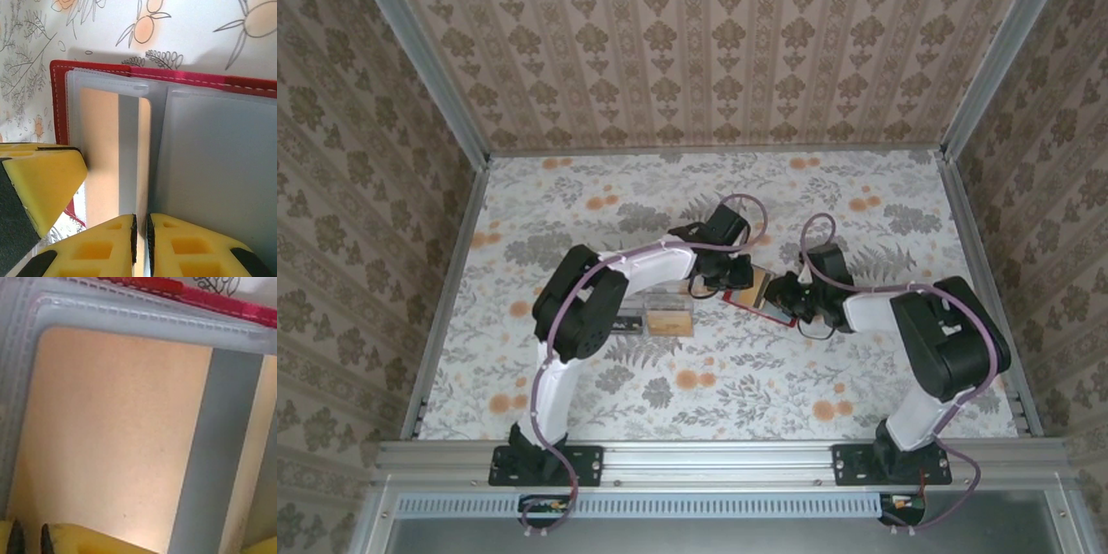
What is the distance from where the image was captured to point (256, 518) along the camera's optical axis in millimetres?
133

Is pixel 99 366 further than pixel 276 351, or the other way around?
pixel 276 351

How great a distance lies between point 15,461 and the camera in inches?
3.53

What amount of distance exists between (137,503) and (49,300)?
43 mm

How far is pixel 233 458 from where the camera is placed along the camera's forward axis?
0.117 metres

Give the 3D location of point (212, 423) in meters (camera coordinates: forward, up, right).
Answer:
(0.112, -0.001, 0.014)

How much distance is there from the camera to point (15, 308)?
0.271 ft

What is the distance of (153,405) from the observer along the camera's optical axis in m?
0.103

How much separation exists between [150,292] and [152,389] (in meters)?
0.018

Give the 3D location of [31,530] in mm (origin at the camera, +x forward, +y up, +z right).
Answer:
(95, -20, -19)

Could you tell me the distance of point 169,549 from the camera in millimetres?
114

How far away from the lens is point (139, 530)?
0.109 metres

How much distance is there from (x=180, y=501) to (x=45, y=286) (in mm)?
51

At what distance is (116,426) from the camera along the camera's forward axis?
0.099m

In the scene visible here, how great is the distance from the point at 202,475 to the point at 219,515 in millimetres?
11

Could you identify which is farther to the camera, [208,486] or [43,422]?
[208,486]

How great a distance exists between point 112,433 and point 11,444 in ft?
0.063

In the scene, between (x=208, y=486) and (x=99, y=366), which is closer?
(x=99, y=366)

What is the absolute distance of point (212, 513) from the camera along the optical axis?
4.66 inches

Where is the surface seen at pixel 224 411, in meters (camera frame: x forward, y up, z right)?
(0.113, 0.001, 0.016)
